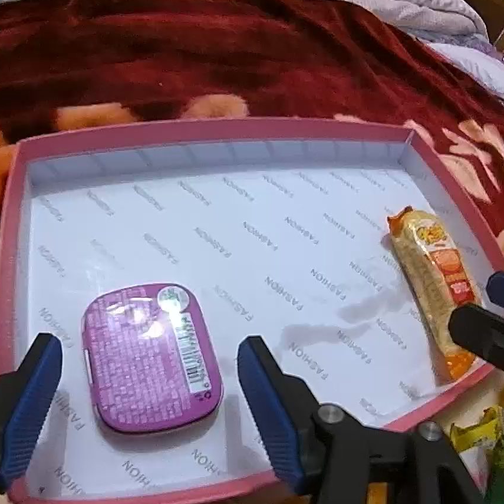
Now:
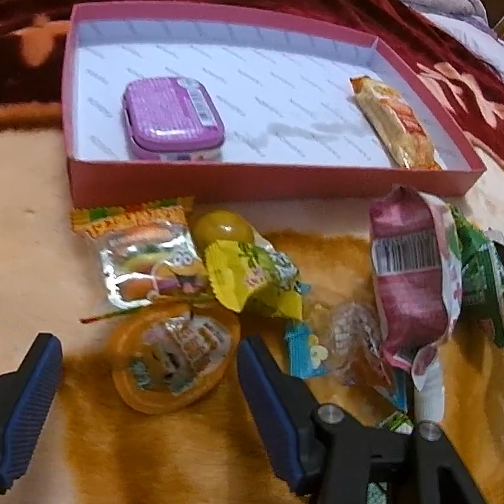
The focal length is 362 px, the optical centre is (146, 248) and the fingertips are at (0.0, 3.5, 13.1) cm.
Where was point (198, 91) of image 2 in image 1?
[187, 316]
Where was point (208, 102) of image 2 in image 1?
[200, 340]
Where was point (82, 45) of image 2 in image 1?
[36, 193]
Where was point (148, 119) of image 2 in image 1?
[115, 389]
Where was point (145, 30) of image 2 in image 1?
[117, 165]
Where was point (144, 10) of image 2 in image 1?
[113, 138]
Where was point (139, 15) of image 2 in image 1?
[107, 145]
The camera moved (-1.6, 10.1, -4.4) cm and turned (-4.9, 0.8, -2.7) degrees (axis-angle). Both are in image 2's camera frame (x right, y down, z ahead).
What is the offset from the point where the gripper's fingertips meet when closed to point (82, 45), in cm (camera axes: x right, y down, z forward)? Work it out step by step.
Same point in image 1: (36, 193)
Lens distortion: too large to triangulate
Depth: about 23.5 cm
Right of the camera: about -4.8 cm
Down from the camera: about -15.1 cm
Offset = (right, down, depth) - fingertips = (-4.8, -15.1, 23.5) - (0.0, 3.5, 13.1) = (-4.8, -18.6, 10.4) cm
Between the fingers? no
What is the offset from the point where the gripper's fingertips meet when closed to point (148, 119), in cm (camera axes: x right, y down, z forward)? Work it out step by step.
Same point in image 1: (115, 389)
Lens distortion: small
With the camera's turn undone = (115, 389) rotated by (4.9, -0.8, 2.7) degrees = (105, 353)
Parallax in y = 353 - 119 = 234 px
Pixels from centre = 353 - 248 = 105 px
Depth = (focal length * move down - pixels from centre * move ahead) / parallax = (362 * 10.1 - 105 * (-4.4)) / 234 = (3656.2 - (-462)) / 234 = 4118.2 / 234 = 17.6 cm
Right of the camera: about 0.1 cm
Down from the camera: about -6.6 cm
Offset = (right, down, depth) - fingertips = (0.1, -6.6, 17.6) - (0.0, 3.5, 13.1) = (0.1, -10.1, 4.5) cm
Between the fingers? no
